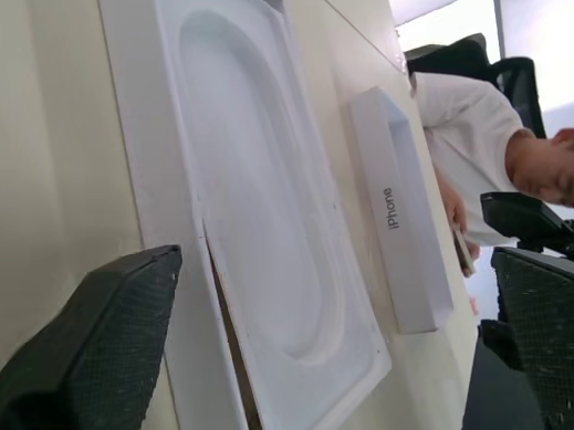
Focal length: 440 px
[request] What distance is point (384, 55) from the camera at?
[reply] 60.4 cm.
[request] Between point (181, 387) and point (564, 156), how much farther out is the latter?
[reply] 83.4 cm.
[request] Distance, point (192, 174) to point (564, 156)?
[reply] 105.4 cm.
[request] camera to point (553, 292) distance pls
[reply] 7.5 cm.
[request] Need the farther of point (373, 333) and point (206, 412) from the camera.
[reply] Point (373, 333).
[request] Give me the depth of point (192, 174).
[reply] 11.3 cm.
